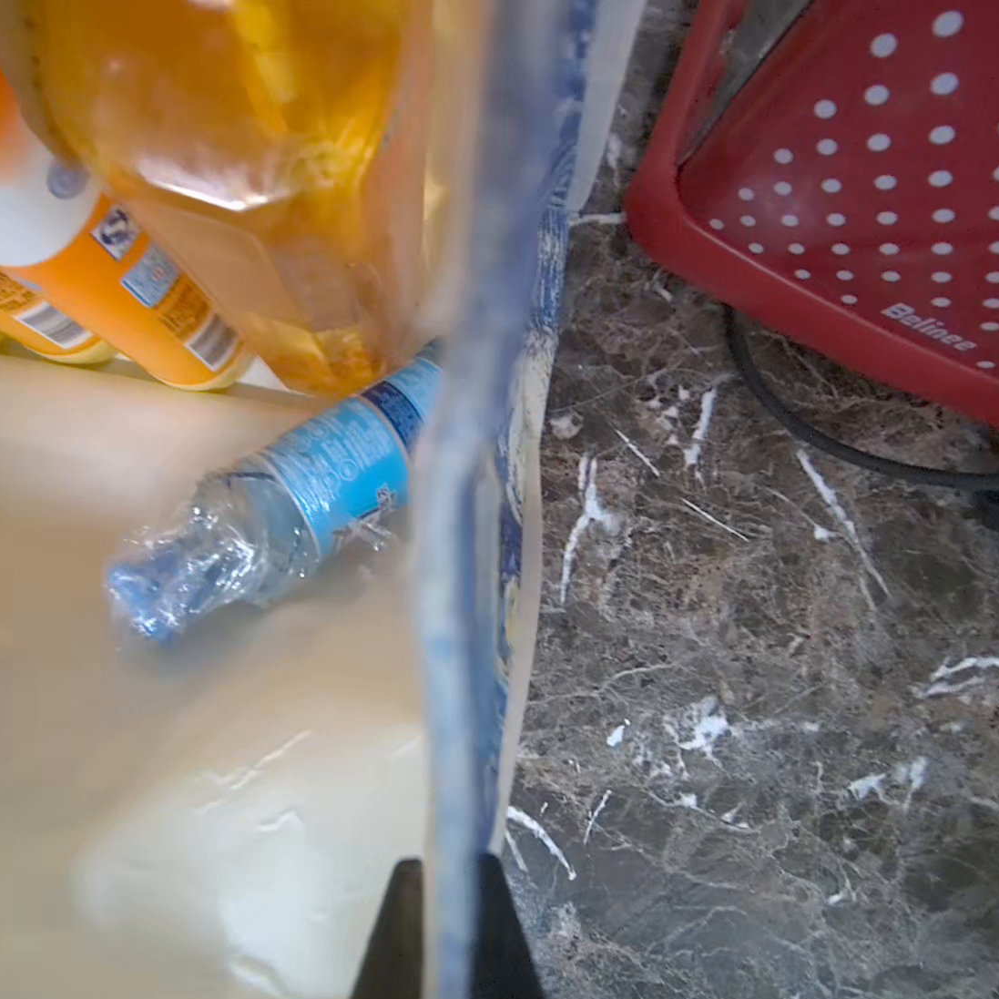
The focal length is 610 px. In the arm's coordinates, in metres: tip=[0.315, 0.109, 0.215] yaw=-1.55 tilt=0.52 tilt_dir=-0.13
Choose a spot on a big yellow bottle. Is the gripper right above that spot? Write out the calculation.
Big yellow bottle: at (246, 116)
Where the gripper would land: (450, 891)
Gap right in the picture ≈ -0.039 m
Gap up in the picture ≈ 0.129 m
Picture right, in the arm's axes = (cos(yaw), sin(yaw)) = (cos(-1.55), sin(-1.55)) = (0.021, -1.000)
Picture up, in the arm's axes = (-sin(yaw), cos(yaw)) = (1.000, 0.021)
Move = gap right * picture right + gap up * picture up = -0.039 * (0.021, -1.000) + 0.129 * (1.000, 0.021) = (0.128, 0.042) m
Target = tip + move = (0.315, 0.109) + (0.128, 0.042) = (0.443, 0.151) m
Length of the move = sqrt(0.128^2 + 0.042^2) = 0.135 m
Lined up (within 0.02 m)? 0.135 >= 0.02, so no
